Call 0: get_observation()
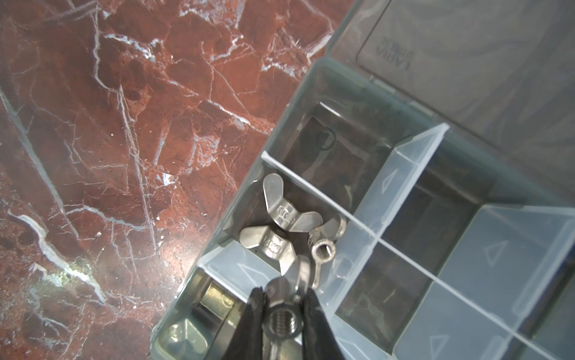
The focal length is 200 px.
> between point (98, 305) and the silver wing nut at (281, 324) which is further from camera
point (98, 305)
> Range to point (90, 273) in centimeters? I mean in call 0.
18.1 cm
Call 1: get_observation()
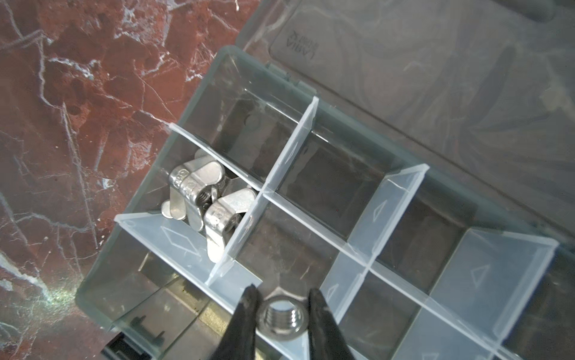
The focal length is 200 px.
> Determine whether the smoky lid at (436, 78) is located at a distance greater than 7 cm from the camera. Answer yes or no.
yes
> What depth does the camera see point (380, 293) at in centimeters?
16.4 cm
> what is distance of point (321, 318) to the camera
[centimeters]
7.1 cm
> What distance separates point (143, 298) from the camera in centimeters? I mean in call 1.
16.6 cm
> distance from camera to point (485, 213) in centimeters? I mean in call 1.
12.6 cm
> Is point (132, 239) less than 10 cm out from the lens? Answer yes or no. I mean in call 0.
no
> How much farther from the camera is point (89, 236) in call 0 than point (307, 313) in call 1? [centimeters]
10.1 cm
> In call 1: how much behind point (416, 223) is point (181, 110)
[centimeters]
2.8 cm
